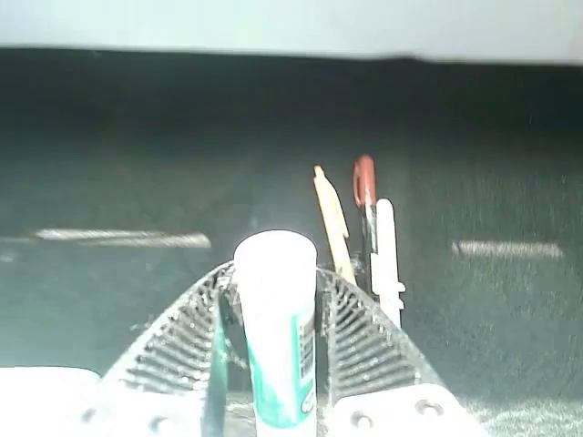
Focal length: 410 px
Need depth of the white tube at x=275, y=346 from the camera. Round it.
Roughly 5 inches.
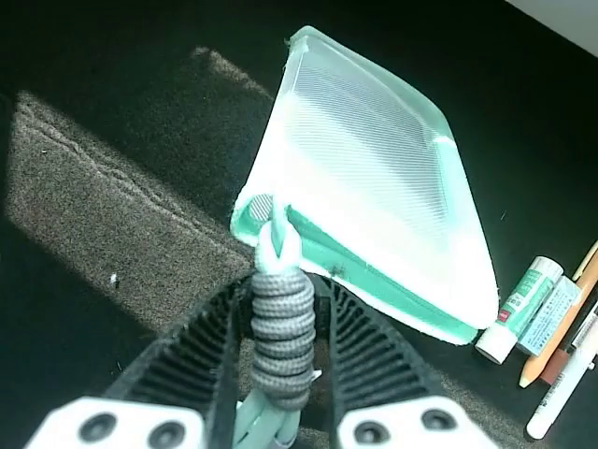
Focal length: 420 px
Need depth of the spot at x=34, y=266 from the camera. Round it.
Roughly 12 inches.
